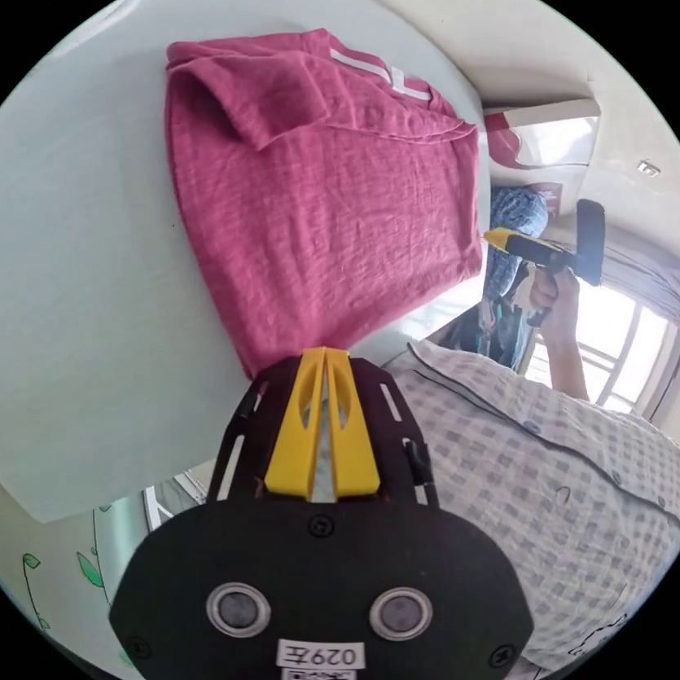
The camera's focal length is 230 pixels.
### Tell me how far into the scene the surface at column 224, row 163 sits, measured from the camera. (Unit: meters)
0.116m

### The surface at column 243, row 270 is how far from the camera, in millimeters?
152mm

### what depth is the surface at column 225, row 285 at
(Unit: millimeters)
146mm

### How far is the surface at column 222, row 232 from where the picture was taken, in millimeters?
133mm

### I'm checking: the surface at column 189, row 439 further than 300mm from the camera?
no

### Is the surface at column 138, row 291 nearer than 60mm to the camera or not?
no

